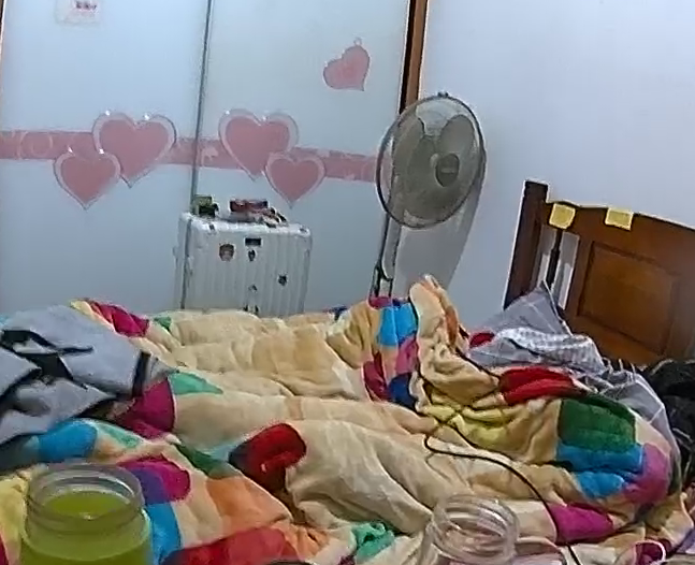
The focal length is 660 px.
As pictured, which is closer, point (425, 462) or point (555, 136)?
point (425, 462)

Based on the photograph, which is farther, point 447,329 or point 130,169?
point 130,169

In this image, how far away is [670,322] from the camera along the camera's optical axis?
4.716 ft

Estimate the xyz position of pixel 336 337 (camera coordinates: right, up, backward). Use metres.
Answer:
(-0.020, -0.104, -1.256)

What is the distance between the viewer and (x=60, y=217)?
2.107 meters

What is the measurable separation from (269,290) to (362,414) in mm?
1038

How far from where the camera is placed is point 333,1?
2.323 metres

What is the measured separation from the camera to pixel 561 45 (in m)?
1.816

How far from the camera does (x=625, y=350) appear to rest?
5.098ft

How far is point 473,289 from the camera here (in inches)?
86.23

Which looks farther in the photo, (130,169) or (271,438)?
(130,169)

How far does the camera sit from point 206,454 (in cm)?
74.9

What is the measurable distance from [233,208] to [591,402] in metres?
1.344

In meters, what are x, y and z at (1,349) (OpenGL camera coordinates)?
(-0.483, -0.084, -0.836)

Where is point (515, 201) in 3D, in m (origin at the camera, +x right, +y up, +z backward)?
(0.524, 0.261, -2.017)

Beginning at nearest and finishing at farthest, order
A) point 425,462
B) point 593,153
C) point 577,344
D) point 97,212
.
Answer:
1. point 425,462
2. point 577,344
3. point 593,153
4. point 97,212

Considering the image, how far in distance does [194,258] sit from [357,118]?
0.943 meters

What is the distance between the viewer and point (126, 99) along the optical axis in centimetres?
211.3

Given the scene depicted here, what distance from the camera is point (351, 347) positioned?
48.56 inches

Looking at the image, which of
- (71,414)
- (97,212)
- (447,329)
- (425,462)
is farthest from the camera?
(97,212)

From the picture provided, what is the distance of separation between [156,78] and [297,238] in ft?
2.527

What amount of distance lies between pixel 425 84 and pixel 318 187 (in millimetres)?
588

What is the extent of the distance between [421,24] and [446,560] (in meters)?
2.379
